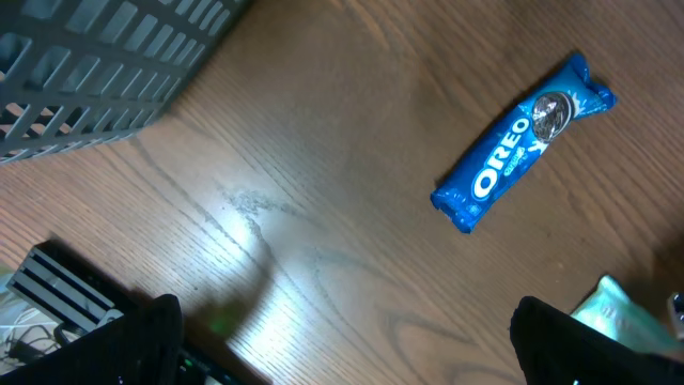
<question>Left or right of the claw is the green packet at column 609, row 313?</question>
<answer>The green packet at column 609, row 313? right.</answer>
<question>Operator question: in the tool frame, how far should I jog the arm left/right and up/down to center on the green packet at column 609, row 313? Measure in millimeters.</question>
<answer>Go 299 mm right and 220 mm down.</answer>
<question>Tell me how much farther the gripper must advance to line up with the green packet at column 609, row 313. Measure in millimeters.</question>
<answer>The green packet at column 609, row 313: 217 mm.</answer>
